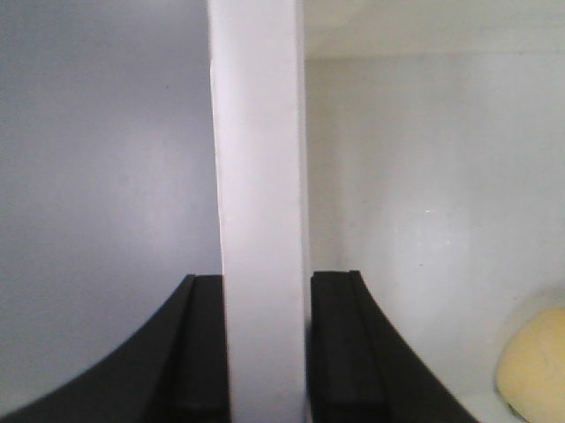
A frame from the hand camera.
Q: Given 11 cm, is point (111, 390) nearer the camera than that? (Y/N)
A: Y
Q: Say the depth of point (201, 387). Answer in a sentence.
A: Point (201, 387) sits about 8.2 cm away.
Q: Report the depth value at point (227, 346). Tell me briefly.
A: 8.9 cm or so.
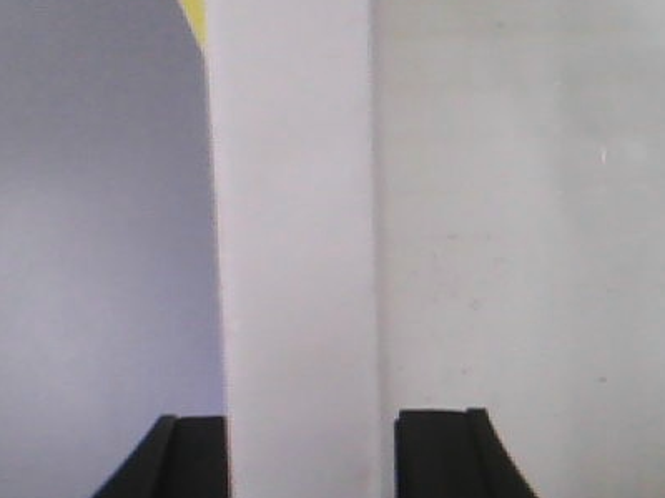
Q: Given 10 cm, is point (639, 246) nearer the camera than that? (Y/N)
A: N
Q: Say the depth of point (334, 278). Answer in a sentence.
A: Point (334, 278) sits about 8.2 cm away.
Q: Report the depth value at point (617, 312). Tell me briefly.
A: 31.0 cm or so.
